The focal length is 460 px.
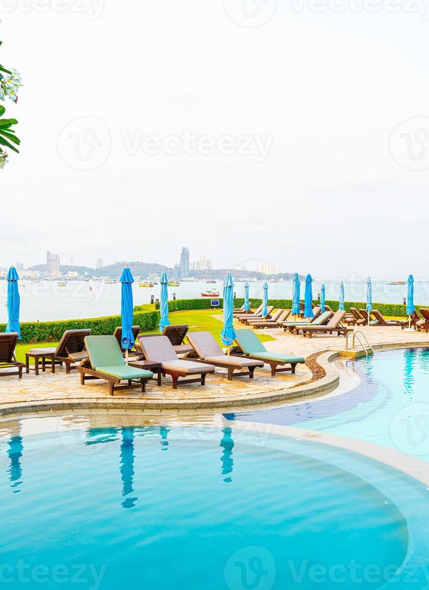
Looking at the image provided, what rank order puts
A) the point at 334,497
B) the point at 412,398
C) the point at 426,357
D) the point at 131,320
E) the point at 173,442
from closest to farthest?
1. the point at 334,497
2. the point at 173,442
3. the point at 412,398
4. the point at 131,320
5. the point at 426,357

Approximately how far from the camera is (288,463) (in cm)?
558

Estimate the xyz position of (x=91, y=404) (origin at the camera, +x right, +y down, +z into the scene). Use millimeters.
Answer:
(-2055, 1843, 7754)

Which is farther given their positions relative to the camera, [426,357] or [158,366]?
[426,357]

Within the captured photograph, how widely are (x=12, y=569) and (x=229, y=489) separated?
2.20 meters

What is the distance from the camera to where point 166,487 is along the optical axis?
4.97 metres

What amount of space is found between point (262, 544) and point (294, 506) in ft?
2.48

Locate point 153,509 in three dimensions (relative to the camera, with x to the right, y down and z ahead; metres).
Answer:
(-0.60, 2.09, 4.51)

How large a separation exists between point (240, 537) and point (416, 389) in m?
6.75

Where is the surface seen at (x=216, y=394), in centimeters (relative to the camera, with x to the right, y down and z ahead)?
(3, 182, 850)

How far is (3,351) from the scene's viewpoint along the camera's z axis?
986 cm

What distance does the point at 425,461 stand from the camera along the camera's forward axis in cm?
536

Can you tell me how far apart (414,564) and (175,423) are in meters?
4.08

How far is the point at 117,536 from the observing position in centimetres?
405

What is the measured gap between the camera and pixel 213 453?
234 inches

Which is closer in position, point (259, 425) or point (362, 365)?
point (259, 425)

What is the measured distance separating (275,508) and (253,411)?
3.26 meters

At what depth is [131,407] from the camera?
7.73m

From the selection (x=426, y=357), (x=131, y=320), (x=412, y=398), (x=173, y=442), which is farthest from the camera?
(x=426, y=357)

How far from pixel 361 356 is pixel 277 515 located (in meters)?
10.4

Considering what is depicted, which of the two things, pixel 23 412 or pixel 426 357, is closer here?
pixel 23 412

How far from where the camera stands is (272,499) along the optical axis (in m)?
4.72

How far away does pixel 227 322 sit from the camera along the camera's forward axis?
12.2 metres
